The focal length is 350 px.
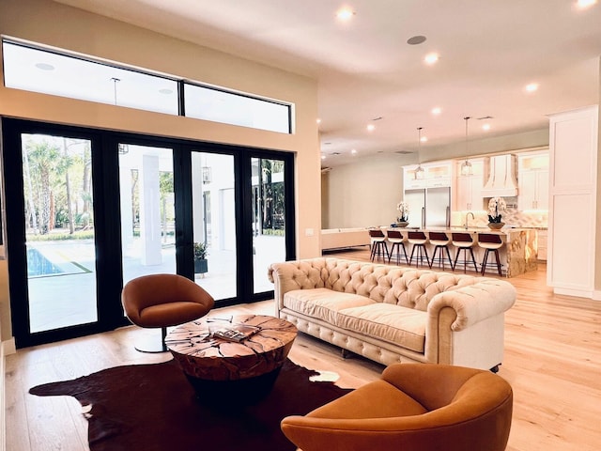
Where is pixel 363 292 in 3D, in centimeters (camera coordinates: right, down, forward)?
(70, 74, 389)

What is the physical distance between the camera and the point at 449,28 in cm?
433

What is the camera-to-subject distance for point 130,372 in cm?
312

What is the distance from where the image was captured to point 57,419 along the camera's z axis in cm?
244

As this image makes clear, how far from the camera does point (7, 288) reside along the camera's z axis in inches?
141

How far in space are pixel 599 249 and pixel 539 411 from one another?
4.09m

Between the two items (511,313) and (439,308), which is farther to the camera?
(511,313)

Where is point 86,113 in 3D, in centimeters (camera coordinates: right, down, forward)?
(-237, -125, 394)

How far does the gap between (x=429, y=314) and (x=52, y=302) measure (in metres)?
3.96

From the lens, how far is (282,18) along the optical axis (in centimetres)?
408

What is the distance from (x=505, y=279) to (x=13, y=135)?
26.3 ft

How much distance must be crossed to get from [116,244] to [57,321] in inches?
40.8

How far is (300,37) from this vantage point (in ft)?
14.8

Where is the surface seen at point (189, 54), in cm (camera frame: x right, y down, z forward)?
(-147, -226, 467)

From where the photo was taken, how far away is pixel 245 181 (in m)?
5.42

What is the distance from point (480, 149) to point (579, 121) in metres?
5.38

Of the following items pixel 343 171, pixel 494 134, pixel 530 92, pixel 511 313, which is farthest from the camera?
pixel 343 171

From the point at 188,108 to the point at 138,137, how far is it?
79 centimetres

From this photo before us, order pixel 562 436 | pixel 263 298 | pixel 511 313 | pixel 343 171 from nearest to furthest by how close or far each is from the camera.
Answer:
1. pixel 562 436
2. pixel 511 313
3. pixel 263 298
4. pixel 343 171

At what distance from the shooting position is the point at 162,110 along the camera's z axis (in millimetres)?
4594

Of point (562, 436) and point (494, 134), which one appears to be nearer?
point (562, 436)

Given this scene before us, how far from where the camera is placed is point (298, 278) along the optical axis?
4191 mm

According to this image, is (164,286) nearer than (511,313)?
Yes
